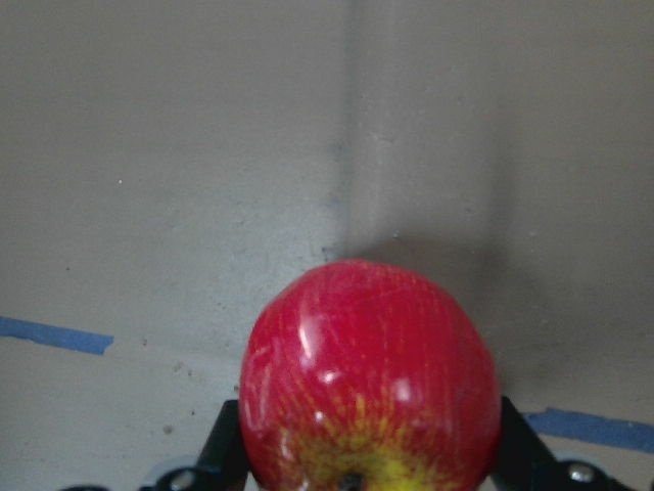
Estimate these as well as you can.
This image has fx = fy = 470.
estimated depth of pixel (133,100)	20cm
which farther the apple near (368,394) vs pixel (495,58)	Pixel (495,58)
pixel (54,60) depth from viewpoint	21cm
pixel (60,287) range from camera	22cm
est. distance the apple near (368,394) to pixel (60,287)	18cm
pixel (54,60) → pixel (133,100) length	4cm
